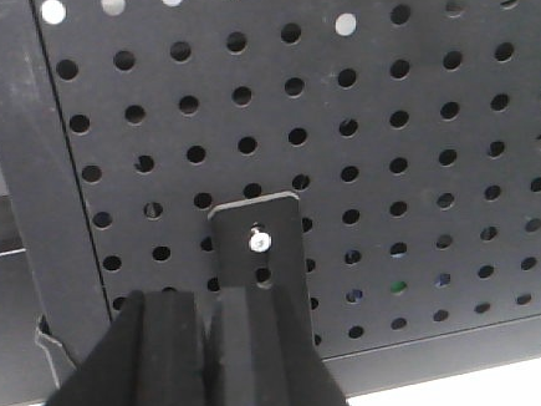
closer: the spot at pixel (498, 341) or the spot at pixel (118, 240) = the spot at pixel (118, 240)
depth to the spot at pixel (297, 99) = 7.1 in
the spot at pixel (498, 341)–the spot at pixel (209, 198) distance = 5.0 in
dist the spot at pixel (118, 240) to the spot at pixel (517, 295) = 5.7 in
